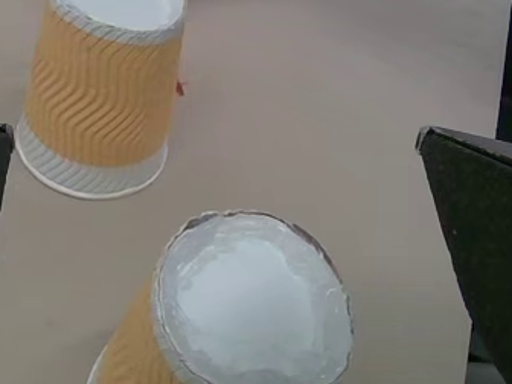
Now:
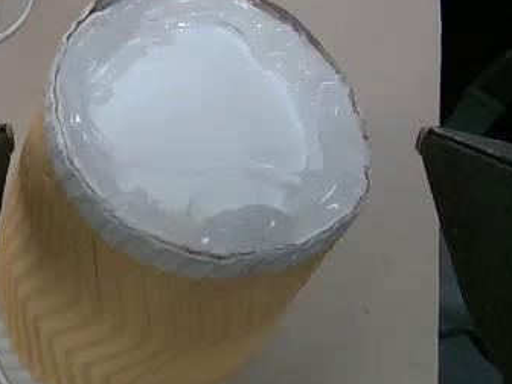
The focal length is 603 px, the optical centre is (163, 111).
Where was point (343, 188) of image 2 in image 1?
[330, 365]
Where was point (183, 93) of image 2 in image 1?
[242, 287]
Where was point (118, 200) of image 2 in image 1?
[188, 355]
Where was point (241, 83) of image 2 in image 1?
[281, 285]
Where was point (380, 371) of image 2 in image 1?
out of view
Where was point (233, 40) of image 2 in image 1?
[282, 254]
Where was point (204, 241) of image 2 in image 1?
out of view
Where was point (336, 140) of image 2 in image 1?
[335, 336]
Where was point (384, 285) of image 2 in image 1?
out of view
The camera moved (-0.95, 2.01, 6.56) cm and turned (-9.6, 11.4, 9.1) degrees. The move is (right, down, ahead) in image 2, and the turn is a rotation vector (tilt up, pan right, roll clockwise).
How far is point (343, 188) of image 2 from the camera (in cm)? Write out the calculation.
In image 1: (330, 365)
Lens distortion: small
With the camera's turn undone = (330, 365) rotated by (9.6, -11.4, -9.1) degrees = (228, 228)
Shift in x = 228 − 343 = -115 px
Pixels from centre = 228 − 163 = 65 px
Depth = (focal length × move right − pixels from centre × move ahead) / shift = (603 × (-0.95) − 65 × 6.56) / (-115) = (-572.85 − 426.4) / (-115) = -999.25 / (-115) = 8.7 cm
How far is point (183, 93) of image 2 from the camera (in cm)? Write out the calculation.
In image 1: (242, 287)
Lens distortion: small
With the camera's turn undone = (242, 287) rotated by (9.6, -11.4, -9.1) degrees = (139, 176)
Shift in y = 176 − 93 = 83 px
Pixels from centre = 176 − 111 = 65 px
Depth = (focal length × move down − pixels from centre × move ahead) / shift = (603 × 2.01 − 65 × 6.56) / 83 = (1212.03 − 426.4) / 83 = 785.63 / 83 = 9.5 cm
